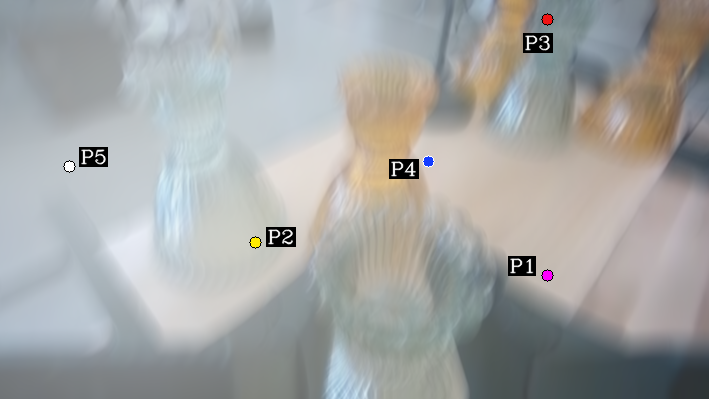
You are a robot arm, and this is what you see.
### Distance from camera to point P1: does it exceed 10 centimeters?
yes

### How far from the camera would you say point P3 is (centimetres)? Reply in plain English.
The range from the camera to point P3 is 24.1 centimeters.

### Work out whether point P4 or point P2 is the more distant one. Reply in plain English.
From the camera's viewpoint, the farther of point P4 and point P2 is point P4.

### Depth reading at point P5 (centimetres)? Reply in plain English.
From the viewpoint of this photo, point P5 is 182.6 centimeters away.

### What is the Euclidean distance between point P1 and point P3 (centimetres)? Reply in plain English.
Straight-line distance, point P1 to point P3: 16.7 centimeters.

